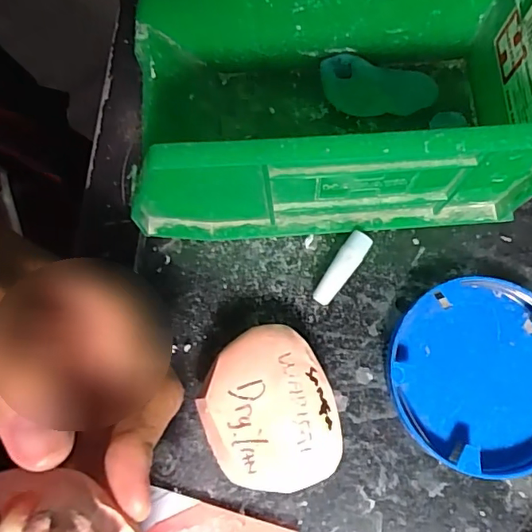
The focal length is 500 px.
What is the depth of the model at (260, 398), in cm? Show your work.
Opposite edges: (268, 324), (268, 492)
True span ≈ 7.0 cm
Span in the image = 492 − 324 = 168 px
Depth = focal length × true span / span in the image = 500 × 7.0 / 168 = 20.8 cm
